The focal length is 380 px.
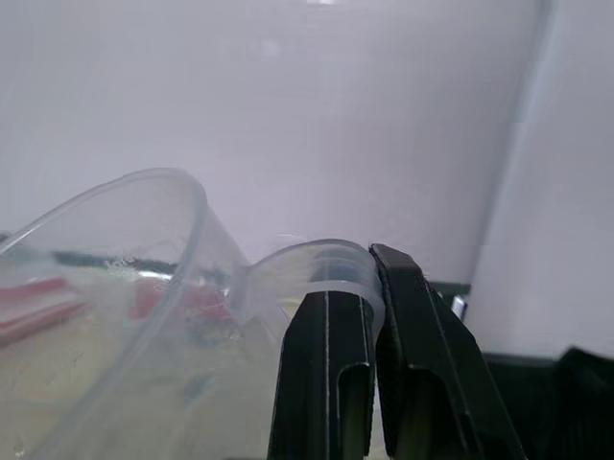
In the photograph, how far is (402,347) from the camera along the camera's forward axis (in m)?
0.062

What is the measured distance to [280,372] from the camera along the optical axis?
0.063 m

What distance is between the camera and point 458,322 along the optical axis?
0.068 m

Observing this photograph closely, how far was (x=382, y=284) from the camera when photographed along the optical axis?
0.078m

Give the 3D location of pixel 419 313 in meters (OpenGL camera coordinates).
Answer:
(0.021, -0.015, -0.068)

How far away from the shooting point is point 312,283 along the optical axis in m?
0.079

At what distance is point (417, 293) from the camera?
73 millimetres

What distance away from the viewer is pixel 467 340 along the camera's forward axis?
6.5 cm

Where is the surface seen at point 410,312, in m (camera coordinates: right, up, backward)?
(0.019, -0.015, -0.068)

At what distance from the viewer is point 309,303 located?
74 millimetres

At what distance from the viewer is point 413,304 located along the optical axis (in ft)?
0.230
